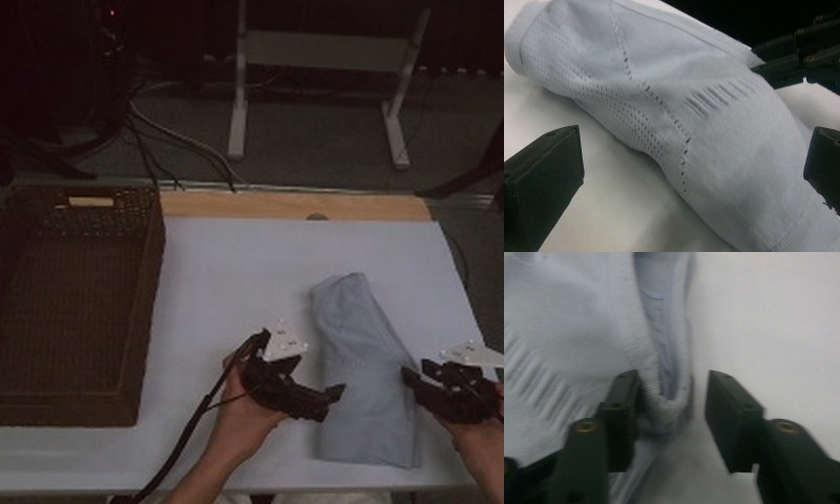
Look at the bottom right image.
### The spot at (672, 460) or the spot at (628, 328), farther from camera?
the spot at (672, 460)

### Depth reading at the spot at (762, 360)?
179 mm

### distance camera the spot at (661, 322)
177 mm

